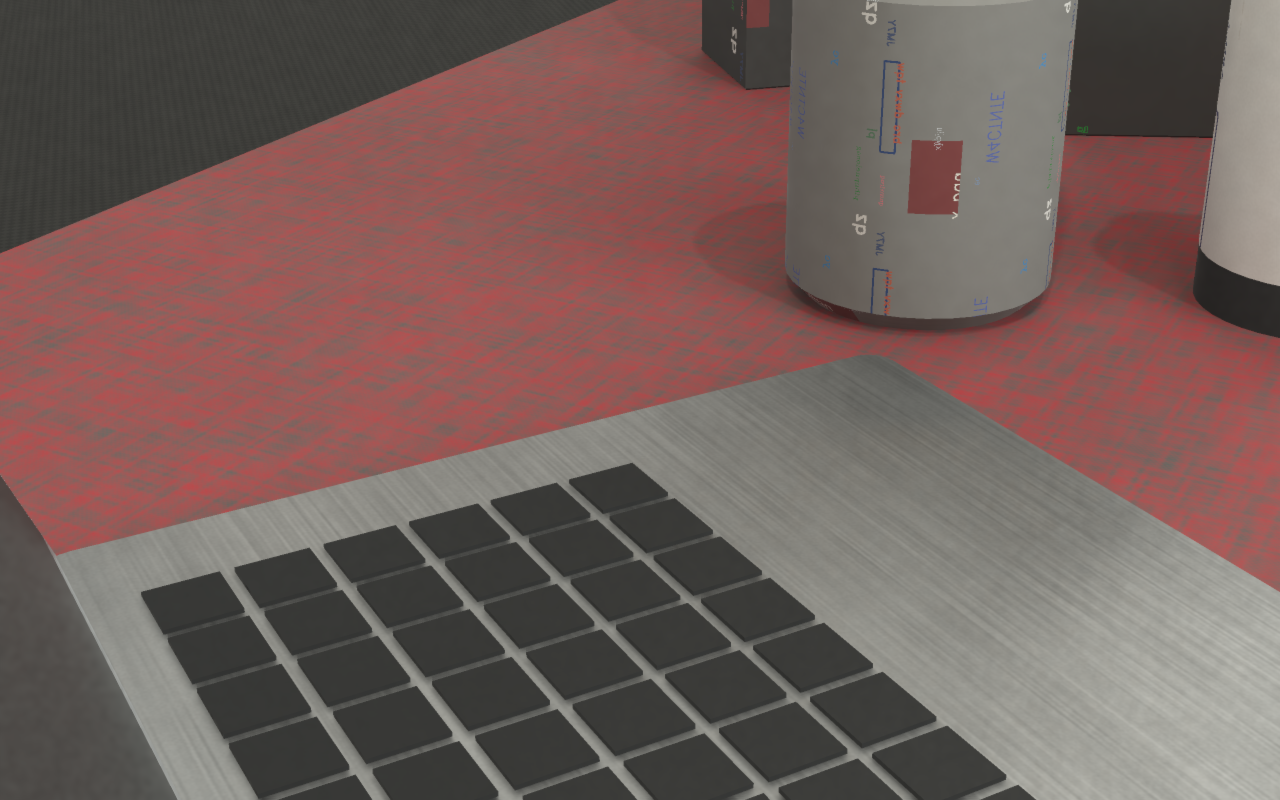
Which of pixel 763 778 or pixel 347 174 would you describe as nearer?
pixel 763 778

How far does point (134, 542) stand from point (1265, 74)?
1.020 feet

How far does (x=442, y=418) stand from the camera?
17.89 inches

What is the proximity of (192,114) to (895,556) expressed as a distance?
3.739 meters

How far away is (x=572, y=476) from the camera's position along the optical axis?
400mm

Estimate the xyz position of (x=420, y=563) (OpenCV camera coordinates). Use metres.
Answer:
(-0.045, 0.033, 0.366)

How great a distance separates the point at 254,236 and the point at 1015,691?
1.087 feet

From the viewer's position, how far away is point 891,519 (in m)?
0.382

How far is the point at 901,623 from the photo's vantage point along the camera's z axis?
345 millimetres

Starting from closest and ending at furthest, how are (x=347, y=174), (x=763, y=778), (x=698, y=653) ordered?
(x=763, y=778), (x=698, y=653), (x=347, y=174)

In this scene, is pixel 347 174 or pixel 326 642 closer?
pixel 326 642

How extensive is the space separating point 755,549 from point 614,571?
1.21 inches

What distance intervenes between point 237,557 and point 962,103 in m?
0.223

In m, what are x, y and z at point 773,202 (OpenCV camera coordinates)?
(0.045, -0.066, 0.600)

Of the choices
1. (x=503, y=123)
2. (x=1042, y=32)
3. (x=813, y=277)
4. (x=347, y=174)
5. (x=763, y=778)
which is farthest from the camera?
(x=503, y=123)

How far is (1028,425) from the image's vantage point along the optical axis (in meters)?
0.449

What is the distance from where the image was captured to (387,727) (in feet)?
1.032

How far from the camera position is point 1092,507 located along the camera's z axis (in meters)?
0.386

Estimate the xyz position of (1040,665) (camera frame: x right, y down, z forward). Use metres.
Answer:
(0.074, 0.049, 0.332)

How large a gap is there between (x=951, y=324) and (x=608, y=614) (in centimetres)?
18.9

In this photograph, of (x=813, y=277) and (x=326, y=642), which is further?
(x=813, y=277)

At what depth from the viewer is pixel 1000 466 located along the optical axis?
40.3cm

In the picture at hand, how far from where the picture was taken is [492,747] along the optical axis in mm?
309
